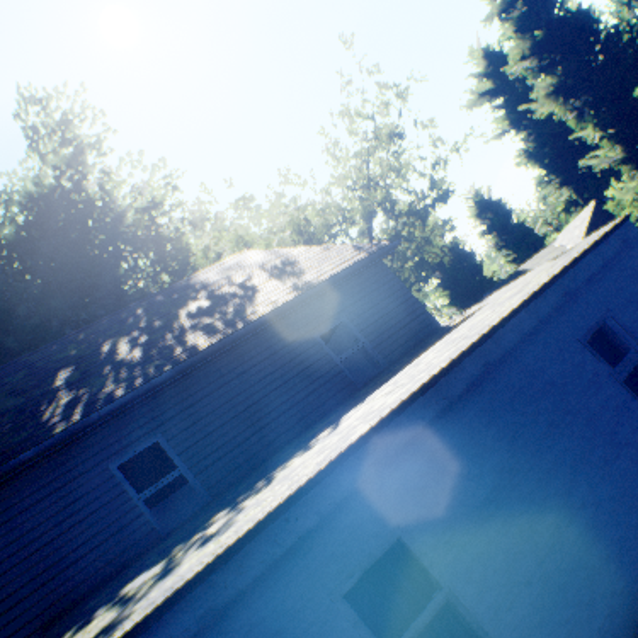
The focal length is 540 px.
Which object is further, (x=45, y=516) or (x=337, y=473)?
(x=45, y=516)

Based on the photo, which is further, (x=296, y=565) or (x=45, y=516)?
(x=45, y=516)

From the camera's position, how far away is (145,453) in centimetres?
1288

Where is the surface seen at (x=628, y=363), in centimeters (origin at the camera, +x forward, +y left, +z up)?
(752, -443, -65)

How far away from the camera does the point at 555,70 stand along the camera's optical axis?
1048 inches

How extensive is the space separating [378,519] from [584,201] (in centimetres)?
5205

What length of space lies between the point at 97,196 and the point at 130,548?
1010 inches

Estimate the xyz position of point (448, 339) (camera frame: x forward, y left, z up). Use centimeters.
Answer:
(894, -216, -37)

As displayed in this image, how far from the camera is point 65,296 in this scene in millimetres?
21036

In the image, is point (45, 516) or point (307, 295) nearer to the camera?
point (45, 516)

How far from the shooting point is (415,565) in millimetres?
5360

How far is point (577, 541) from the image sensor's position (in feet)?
18.7

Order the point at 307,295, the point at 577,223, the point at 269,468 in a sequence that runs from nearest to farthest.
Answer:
1. the point at 269,468
2. the point at 307,295
3. the point at 577,223

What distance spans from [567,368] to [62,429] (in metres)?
8.10

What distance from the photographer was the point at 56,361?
13696 millimetres

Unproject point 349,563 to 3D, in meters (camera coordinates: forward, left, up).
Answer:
(4.85, -0.29, -2.30)

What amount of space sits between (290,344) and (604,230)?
21.2 ft

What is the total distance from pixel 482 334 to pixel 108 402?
6.73 metres

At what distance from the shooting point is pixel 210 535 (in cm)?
573

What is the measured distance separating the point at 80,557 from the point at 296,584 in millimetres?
5558

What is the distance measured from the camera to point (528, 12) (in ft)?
88.8

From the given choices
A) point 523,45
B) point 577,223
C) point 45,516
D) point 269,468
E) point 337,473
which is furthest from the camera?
point 577,223

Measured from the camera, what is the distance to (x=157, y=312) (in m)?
15.2
